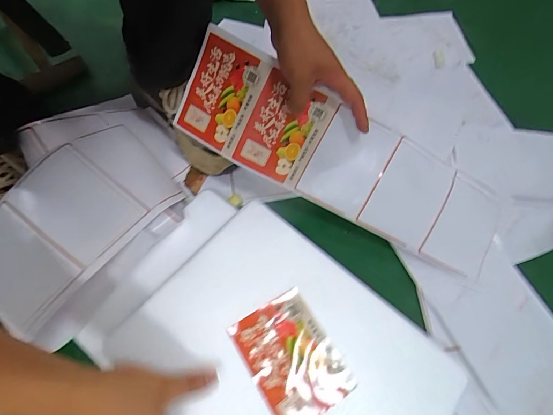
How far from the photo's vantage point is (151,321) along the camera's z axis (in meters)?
0.39

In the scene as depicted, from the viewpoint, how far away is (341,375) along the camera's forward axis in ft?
1.25

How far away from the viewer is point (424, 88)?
0.65 m

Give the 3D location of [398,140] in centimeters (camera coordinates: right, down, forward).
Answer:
(16.4, -8.9, 45.4)

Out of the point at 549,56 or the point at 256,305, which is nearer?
the point at 256,305

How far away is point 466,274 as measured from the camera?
482 mm

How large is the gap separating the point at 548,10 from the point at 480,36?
15.9 cm

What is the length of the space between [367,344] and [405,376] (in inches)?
2.01

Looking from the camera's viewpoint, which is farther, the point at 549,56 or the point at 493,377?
the point at 549,56

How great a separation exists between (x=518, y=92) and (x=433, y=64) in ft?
0.52

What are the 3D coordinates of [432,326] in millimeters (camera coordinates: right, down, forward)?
(210, 160, 456)

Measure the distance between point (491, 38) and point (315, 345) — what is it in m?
0.79

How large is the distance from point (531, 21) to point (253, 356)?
82.2cm

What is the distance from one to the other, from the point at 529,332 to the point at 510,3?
711mm

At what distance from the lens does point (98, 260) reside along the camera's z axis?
385 mm

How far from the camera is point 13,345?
0.850 ft

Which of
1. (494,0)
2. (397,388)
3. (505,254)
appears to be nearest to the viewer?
(397,388)

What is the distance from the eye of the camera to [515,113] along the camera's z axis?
609mm

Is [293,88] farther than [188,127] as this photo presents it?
No

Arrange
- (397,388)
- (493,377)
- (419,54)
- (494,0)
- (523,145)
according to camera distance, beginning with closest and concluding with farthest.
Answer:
1. (397,388)
2. (493,377)
3. (523,145)
4. (419,54)
5. (494,0)

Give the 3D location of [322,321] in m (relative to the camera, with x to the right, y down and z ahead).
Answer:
(0.055, 0.136, 0.404)

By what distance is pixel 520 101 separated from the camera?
0.60 meters

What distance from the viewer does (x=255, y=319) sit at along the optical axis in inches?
15.68
